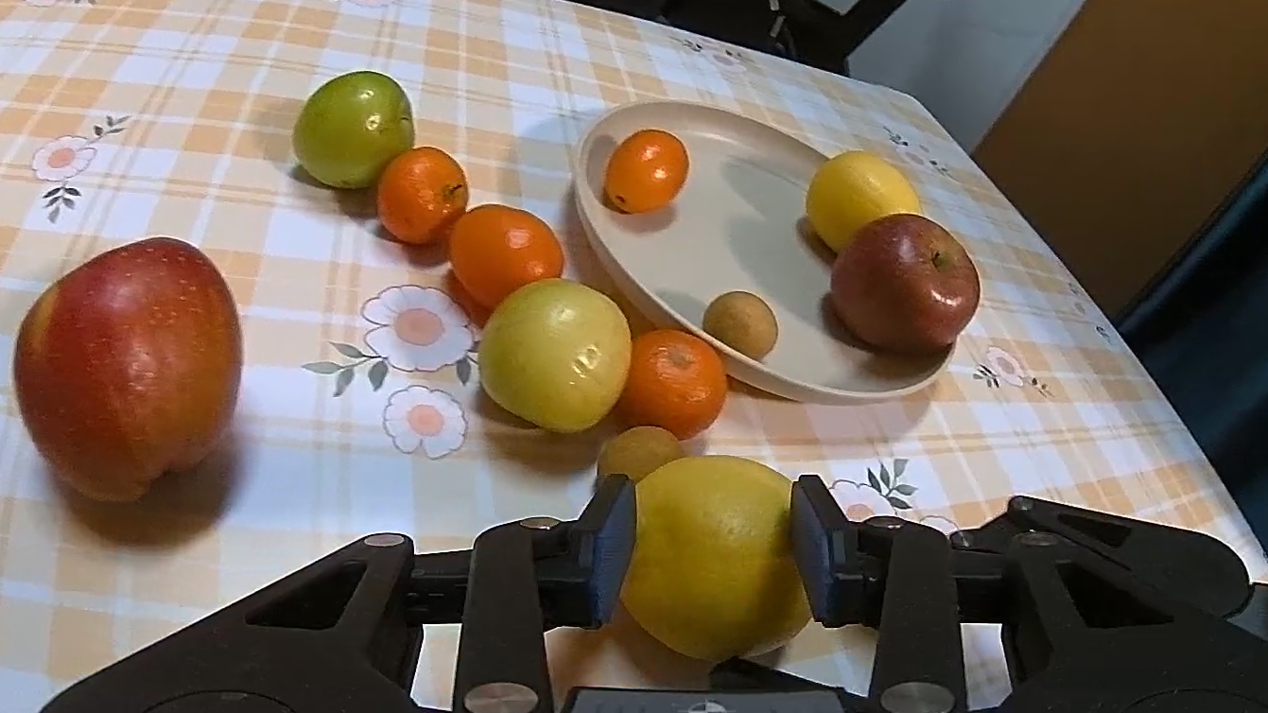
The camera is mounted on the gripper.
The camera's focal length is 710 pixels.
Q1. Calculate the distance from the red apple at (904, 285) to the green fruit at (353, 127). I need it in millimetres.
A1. 222 millimetres

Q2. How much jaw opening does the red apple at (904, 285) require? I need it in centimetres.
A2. 6.2 centimetres

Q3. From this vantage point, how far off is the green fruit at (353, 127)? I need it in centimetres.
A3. 22.4 centimetres

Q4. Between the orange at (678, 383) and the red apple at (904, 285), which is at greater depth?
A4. The red apple

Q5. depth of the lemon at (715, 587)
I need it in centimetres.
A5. 14.0 centimetres

